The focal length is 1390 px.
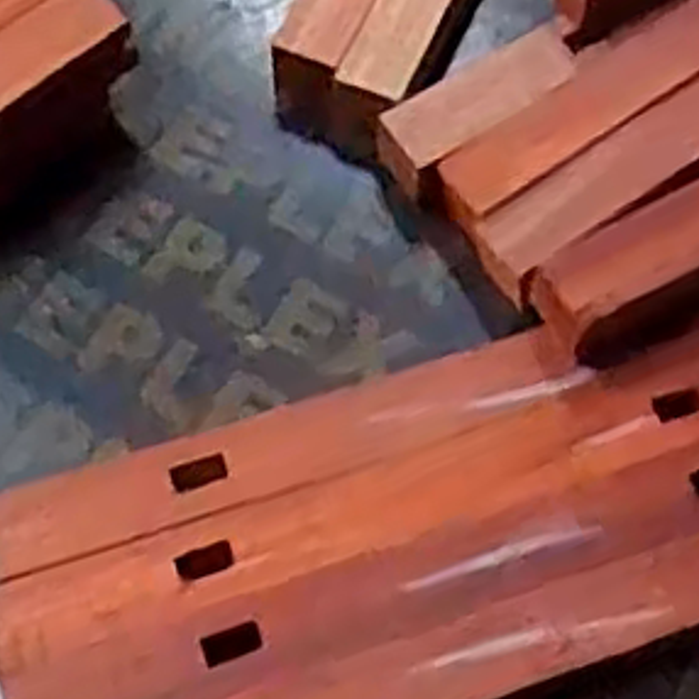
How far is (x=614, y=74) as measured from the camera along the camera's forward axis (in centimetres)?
55.9

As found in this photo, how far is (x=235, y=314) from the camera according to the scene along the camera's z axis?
0.56 m

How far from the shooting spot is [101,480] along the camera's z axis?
0.49 meters

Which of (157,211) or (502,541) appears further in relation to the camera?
(157,211)

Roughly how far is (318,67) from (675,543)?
0.24m

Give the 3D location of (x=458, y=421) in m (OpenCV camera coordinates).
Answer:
(0.040, 0.026, 0.507)

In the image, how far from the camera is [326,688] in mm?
468

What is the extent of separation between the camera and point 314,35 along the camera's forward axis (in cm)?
57.6

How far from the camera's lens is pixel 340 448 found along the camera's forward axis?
0.50m

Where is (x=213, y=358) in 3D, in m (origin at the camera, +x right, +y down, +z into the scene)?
(-0.053, 0.003, 0.549)

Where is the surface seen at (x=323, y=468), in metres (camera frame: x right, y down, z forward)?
(-0.009, 0.042, 0.496)

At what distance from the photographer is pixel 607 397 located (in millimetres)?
509

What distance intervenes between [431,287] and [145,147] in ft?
0.44

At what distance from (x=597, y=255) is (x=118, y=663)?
0.720 ft

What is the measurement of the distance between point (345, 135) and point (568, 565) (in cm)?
20.1

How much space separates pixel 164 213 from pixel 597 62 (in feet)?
0.62

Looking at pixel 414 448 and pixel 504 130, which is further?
pixel 504 130

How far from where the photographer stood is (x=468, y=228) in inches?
21.21

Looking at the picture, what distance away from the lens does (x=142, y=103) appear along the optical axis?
0.59 meters

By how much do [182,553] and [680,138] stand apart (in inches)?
9.88
